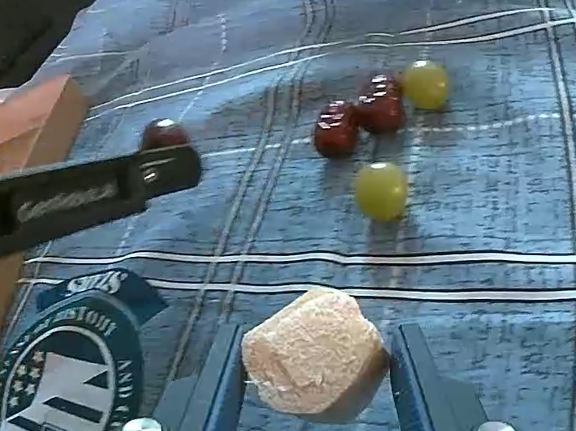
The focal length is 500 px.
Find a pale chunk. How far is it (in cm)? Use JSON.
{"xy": [315, 368], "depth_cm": 10.5}
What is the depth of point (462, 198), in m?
0.193
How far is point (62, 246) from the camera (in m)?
0.282
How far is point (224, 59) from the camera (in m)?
0.340
